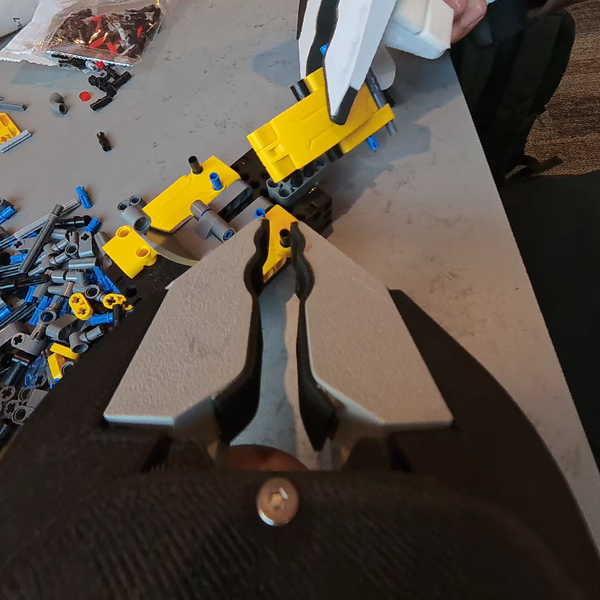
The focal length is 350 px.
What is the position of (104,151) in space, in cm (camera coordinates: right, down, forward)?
(-13.5, -10.3, 22.2)

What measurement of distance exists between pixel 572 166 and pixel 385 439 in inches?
48.56

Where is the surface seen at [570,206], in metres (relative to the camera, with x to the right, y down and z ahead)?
(0.217, -0.077, 0.286)

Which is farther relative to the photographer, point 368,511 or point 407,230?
point 407,230

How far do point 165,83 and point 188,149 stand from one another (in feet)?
0.241

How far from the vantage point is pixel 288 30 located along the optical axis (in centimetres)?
25.3

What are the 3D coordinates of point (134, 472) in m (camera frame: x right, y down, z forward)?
(-0.027, 0.027, 0.059)

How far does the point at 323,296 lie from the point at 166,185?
0.165 meters

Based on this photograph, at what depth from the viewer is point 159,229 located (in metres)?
0.155

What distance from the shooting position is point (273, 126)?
14.3 cm

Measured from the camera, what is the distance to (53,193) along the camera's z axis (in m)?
0.215

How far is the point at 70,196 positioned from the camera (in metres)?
0.213

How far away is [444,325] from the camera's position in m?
0.172

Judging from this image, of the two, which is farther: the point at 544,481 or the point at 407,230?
the point at 407,230

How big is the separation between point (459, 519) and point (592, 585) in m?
0.017

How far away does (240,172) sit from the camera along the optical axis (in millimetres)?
179

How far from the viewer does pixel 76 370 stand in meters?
0.073

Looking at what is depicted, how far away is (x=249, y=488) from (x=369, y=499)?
0.017 meters

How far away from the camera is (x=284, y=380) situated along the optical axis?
0.552ft

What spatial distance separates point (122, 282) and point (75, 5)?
0.874 ft
